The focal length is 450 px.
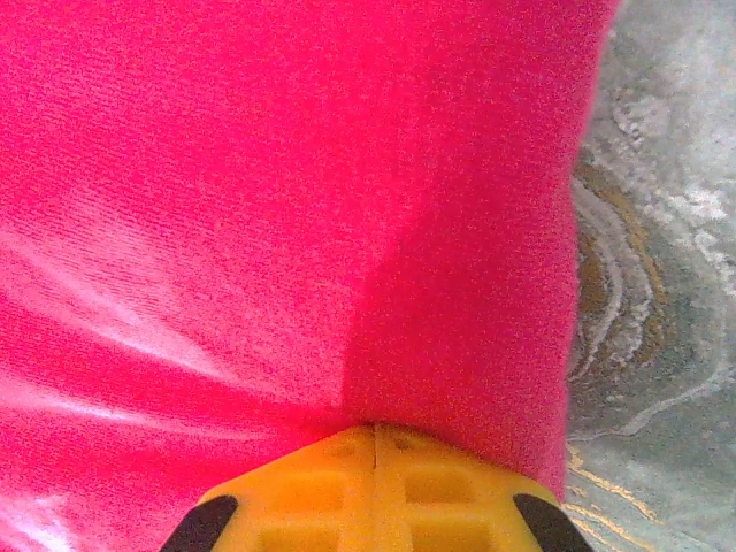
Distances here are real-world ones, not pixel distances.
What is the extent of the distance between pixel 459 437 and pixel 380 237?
0.039 metres

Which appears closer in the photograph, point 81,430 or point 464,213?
point 464,213

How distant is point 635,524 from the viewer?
0.272 ft

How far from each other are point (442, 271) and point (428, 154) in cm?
1.9

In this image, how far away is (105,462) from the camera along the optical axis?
108mm

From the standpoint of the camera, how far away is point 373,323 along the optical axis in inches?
3.19

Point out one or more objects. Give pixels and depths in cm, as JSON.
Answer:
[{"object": "fabric", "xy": [288, 173], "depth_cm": 7.8}]

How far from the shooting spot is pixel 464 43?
65mm

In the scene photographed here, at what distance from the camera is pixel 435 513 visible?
60 millimetres

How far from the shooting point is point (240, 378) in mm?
90

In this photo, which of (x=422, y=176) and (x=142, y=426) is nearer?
(x=422, y=176)

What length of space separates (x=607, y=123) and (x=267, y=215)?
2.23 inches

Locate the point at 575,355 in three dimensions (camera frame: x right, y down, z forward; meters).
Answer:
(0.036, 0.014, 0.078)

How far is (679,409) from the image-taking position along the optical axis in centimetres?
7.5

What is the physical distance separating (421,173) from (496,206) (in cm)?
1.3

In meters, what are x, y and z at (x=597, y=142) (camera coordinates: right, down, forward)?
(0.035, -0.020, 0.068)

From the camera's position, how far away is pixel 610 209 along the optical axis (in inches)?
2.74
